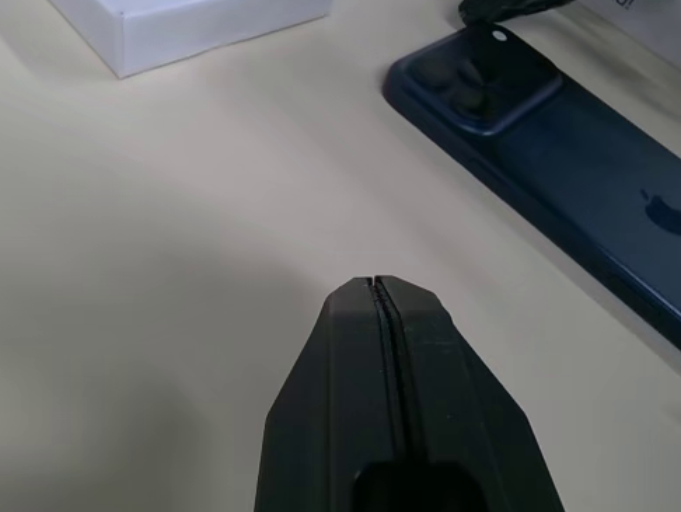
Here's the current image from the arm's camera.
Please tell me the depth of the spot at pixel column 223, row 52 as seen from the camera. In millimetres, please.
About 175 mm
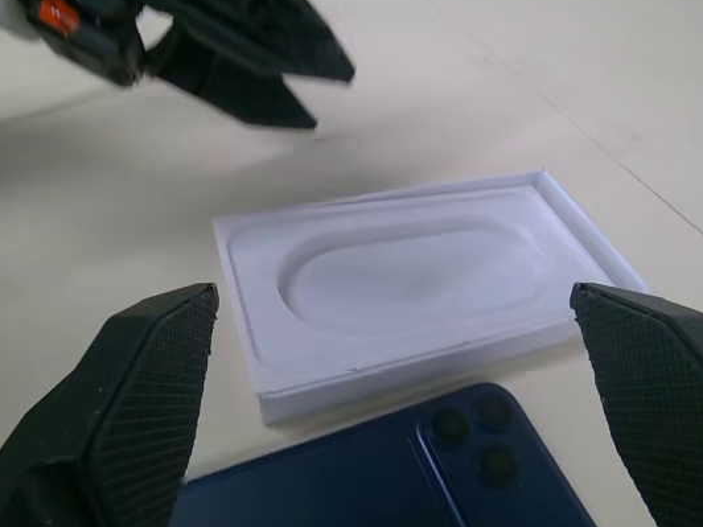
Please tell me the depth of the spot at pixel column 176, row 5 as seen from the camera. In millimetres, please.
About 168 mm
